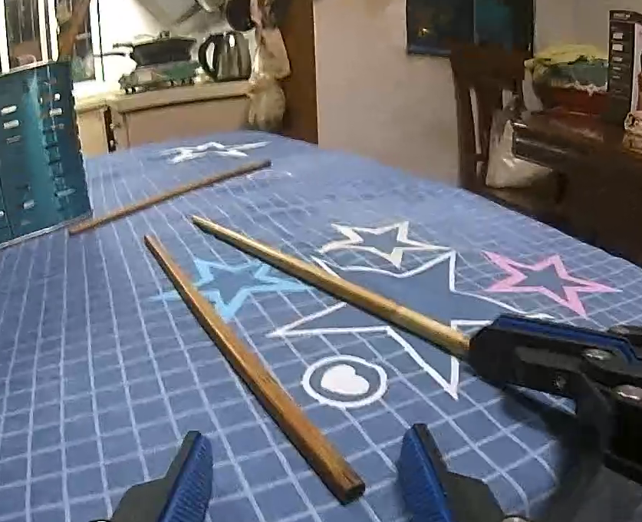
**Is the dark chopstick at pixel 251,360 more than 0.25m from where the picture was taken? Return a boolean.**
False

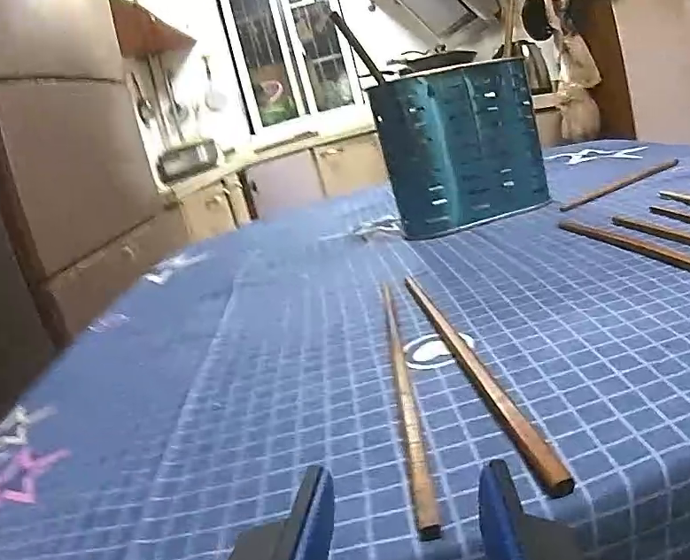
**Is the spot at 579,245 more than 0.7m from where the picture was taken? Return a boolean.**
False

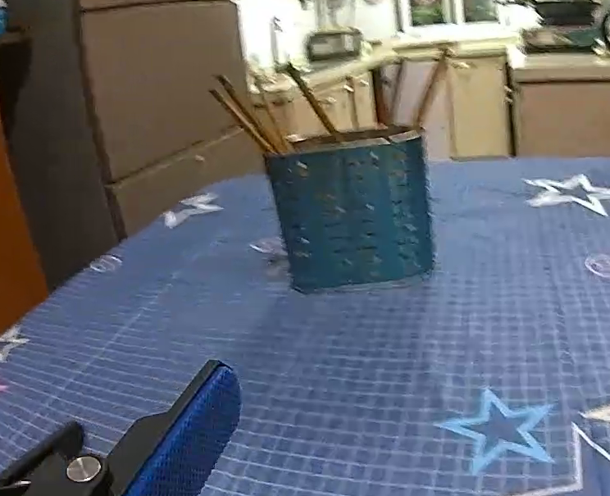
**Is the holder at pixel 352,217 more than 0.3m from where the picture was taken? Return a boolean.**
True

